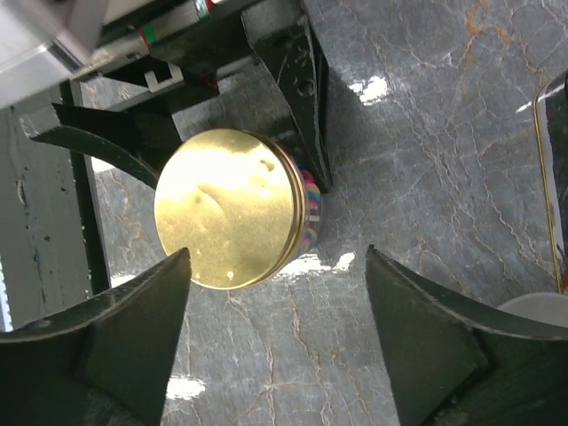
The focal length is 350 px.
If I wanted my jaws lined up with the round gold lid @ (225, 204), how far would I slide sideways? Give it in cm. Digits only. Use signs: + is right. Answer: -2.6
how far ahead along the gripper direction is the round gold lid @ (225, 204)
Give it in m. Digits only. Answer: 0.035
